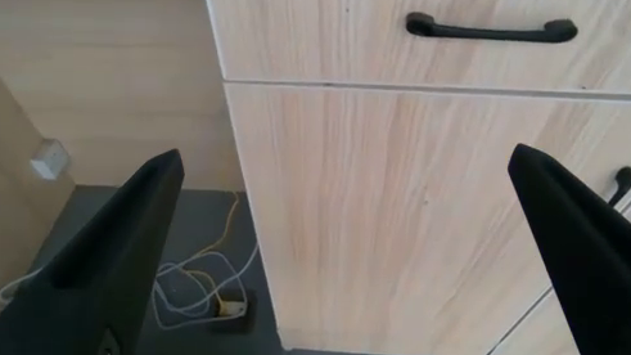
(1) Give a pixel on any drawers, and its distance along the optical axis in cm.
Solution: column 449, row 216, 51.2 centimetres
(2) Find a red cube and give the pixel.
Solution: I can't spot any red cube.
